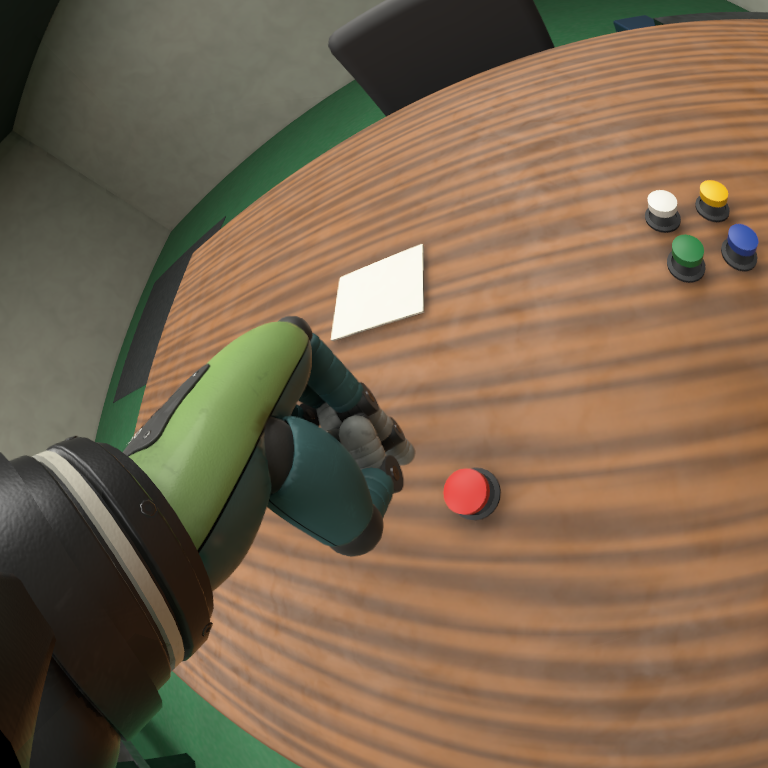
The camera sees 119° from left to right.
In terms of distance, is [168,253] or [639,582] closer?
[639,582]

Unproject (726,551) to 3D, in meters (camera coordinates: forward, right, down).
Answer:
(0.157, 0.237, 0.116)

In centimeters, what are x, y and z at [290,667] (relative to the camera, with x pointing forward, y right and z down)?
(31.9, -10.5, 31.8)

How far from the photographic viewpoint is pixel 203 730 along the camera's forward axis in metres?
1.364

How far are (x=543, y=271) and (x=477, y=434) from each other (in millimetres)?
170

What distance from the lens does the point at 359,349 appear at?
1.402 ft

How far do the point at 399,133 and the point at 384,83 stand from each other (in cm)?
26.1

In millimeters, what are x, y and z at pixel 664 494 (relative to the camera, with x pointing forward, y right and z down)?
(202, 200, 79)

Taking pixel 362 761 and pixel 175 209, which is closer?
pixel 362 761

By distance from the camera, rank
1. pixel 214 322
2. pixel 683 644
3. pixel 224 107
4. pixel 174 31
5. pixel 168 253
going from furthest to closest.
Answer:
pixel 168 253 → pixel 224 107 → pixel 174 31 → pixel 214 322 → pixel 683 644

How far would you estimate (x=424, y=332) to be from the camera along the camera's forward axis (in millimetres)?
381

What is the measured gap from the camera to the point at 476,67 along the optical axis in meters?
0.609

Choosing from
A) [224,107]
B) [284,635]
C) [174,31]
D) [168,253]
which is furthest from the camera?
[168,253]

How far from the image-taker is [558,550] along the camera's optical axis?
0.234 meters

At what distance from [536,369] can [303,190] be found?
2.152 feet

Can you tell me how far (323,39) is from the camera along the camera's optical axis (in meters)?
3.044

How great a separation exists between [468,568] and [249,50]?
548.8cm

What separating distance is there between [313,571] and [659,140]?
630 millimetres

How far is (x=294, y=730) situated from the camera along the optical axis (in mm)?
281

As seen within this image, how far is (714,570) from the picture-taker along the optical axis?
0.158 m

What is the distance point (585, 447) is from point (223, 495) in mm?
260

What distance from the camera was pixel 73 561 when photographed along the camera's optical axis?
0.038 meters

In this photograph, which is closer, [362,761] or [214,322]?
[362,761]
